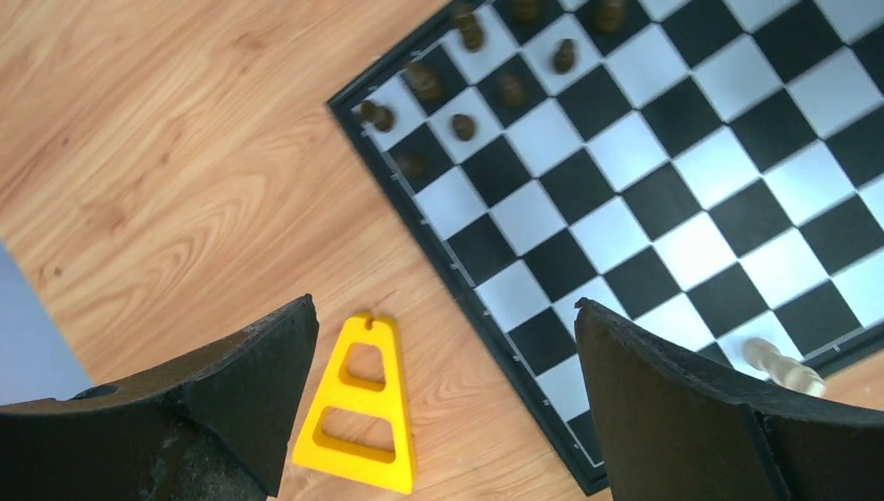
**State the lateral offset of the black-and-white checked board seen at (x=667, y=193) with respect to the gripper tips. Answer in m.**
0.131 to the right

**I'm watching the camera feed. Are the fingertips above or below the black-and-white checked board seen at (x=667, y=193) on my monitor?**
below

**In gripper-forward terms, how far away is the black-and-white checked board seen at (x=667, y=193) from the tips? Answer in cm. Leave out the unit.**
11.8

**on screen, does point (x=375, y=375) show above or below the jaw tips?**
below

